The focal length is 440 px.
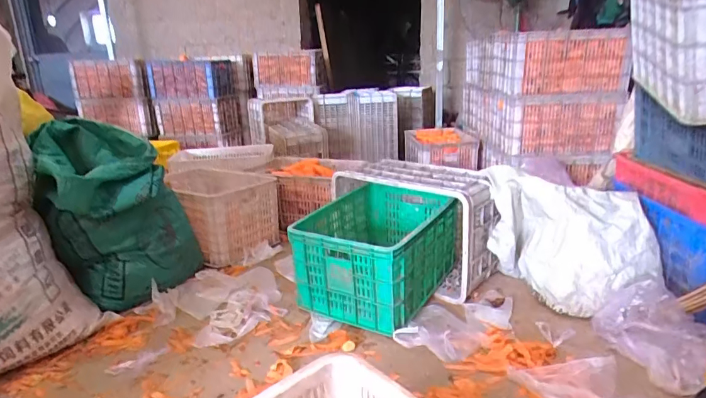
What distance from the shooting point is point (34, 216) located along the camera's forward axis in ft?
3.803

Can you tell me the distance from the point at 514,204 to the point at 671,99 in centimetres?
48.2

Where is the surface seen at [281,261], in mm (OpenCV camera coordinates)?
(-253, 222, 1561)

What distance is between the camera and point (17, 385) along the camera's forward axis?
3.393 ft

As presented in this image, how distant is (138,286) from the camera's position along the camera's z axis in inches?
51.72

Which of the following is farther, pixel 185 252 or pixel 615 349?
pixel 185 252

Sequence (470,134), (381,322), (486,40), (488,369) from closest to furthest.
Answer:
(488,369), (381,322), (486,40), (470,134)

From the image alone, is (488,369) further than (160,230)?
No

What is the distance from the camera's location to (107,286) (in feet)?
4.219

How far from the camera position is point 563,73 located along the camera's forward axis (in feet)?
6.180

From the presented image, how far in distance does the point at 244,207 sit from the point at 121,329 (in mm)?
610

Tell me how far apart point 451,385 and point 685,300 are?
58.3 cm

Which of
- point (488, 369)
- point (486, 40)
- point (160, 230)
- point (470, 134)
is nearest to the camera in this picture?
point (488, 369)

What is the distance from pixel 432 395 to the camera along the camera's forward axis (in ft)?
3.143

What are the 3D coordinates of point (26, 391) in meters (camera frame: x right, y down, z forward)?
(-0.753, 0.443, 1.014)

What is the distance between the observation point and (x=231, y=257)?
1.638 meters

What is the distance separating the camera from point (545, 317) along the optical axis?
1216mm

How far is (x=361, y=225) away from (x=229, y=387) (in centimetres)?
77.3

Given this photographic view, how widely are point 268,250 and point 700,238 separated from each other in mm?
1380

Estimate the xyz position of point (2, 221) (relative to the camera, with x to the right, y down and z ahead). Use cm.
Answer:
(-83.7, 5.3, 105.2)

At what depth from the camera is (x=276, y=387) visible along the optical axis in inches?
23.73

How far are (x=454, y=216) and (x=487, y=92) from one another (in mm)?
1158

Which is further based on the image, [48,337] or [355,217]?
[355,217]
